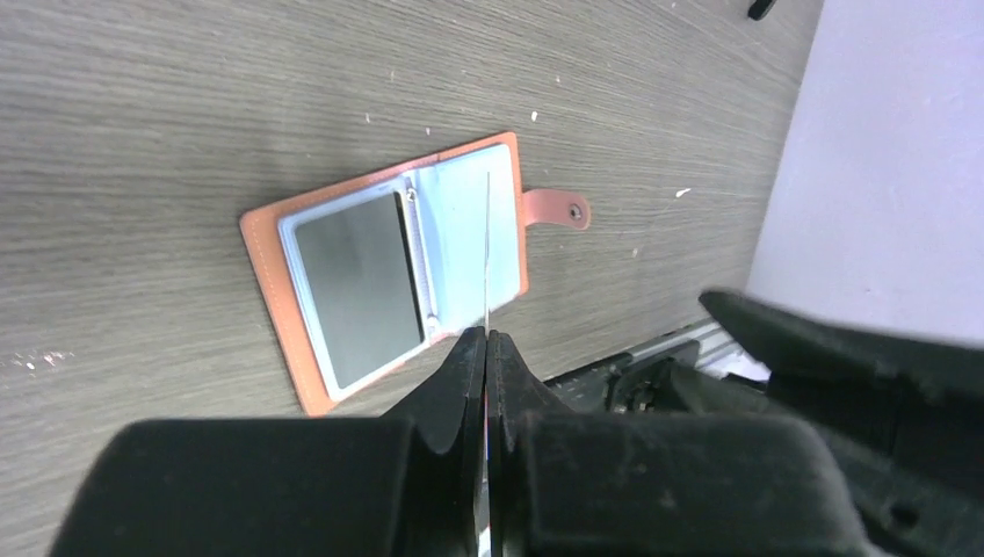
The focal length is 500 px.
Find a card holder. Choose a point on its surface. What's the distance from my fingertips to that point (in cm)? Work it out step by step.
Where the fingertips would meet: pixel (481, 342), depth ≈ 14.9 cm
Card holder: pixel (367, 248), depth ≈ 23.1 cm
Ahead = object depth − fingertip depth = 23.1 − 14.9 = 8.2 cm
Right of the fingertips ≈ -5.4 cm
Down from the fingertips ≈ -3.3 cm
Straight-line distance = √(ahead² + right² + down²) = √(8.2² + (-5.4)² + (-3.3)²) = 10.4 cm
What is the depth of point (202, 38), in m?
0.172
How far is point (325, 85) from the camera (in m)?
0.206
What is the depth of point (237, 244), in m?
0.199
